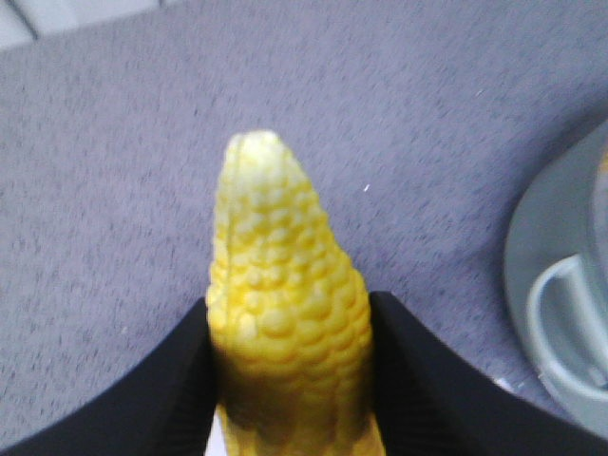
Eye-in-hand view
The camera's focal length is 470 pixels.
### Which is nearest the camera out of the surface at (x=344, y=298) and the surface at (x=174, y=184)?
the surface at (x=344, y=298)

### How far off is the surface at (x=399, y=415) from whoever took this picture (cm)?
9.4 centimetres

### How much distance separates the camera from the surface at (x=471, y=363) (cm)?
34.1 centimetres

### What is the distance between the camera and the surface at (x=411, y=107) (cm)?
41.4 centimetres

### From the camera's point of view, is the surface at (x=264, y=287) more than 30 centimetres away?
no

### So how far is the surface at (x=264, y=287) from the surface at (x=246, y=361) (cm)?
1.7 centimetres

